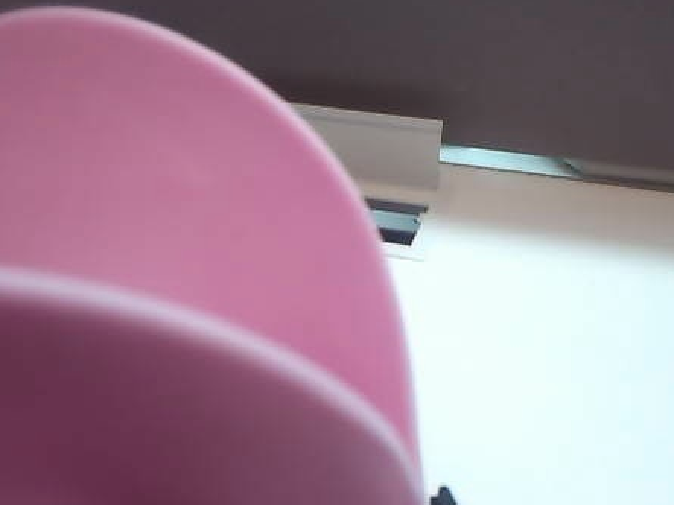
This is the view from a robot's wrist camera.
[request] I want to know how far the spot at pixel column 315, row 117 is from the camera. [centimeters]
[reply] roughly 57.8 cm
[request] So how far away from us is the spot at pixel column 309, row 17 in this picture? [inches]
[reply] roughly 22.1 in
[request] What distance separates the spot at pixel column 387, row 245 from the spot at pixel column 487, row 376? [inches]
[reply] roughly 5.9 in
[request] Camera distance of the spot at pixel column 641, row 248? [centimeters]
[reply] roughly 48.1 cm
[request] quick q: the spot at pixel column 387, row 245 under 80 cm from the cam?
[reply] yes
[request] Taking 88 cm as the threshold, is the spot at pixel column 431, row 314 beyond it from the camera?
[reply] no
